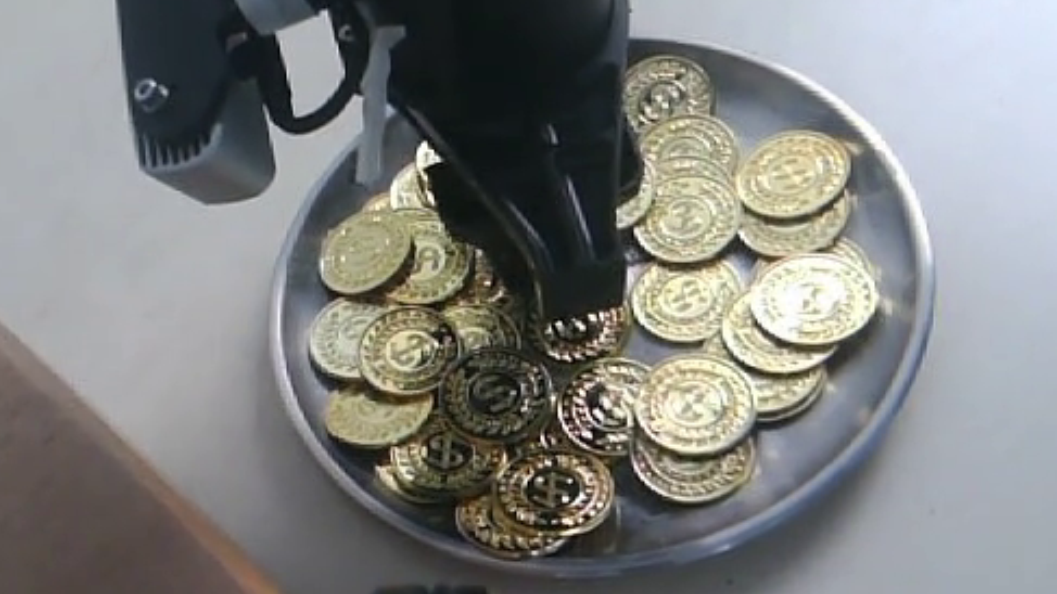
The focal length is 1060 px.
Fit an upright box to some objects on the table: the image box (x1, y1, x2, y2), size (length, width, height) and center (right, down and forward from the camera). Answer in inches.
round metal tray: [271, 41, 935, 579], [7.9, 7.0, 0.6], [0.8, 0.1, 13.2] in

